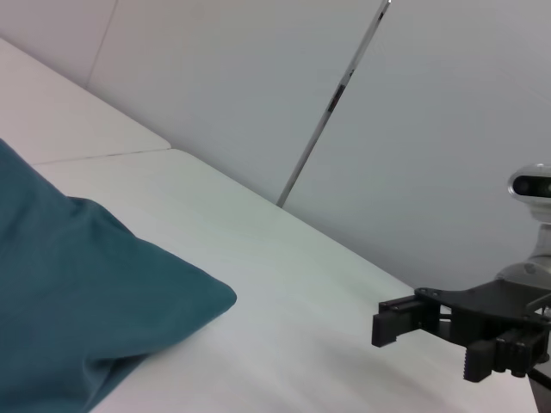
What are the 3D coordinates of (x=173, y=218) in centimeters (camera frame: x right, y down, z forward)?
(-10.9, 0.9, 59.4)

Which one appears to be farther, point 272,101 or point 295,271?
point 272,101

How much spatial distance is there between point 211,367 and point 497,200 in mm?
498

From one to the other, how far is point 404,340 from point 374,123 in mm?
313

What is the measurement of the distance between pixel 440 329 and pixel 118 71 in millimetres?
694

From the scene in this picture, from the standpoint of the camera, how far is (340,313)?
574 mm

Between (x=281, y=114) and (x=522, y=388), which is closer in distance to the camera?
(x=522, y=388)

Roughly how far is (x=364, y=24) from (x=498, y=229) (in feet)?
1.10

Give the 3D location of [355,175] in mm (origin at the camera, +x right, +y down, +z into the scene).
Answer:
(126, -51, 775)

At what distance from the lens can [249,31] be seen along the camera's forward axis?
2.563ft

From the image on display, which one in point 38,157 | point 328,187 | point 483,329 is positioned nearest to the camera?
point 483,329

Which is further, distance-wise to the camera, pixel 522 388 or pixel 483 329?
pixel 522 388

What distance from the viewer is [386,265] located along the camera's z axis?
78.9 centimetres

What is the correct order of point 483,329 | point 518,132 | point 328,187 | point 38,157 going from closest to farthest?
point 483,329, point 38,157, point 518,132, point 328,187

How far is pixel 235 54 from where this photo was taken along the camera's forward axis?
79.5 cm

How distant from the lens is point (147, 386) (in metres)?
0.34

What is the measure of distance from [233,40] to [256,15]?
50 mm

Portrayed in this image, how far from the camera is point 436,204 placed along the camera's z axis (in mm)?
745

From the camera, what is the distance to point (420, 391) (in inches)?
19.89

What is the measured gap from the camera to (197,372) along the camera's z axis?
0.38 metres

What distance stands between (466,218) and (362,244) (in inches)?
5.93

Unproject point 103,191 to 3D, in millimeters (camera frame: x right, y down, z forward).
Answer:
(-180, -20, 570)

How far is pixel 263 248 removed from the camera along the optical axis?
0.64 meters
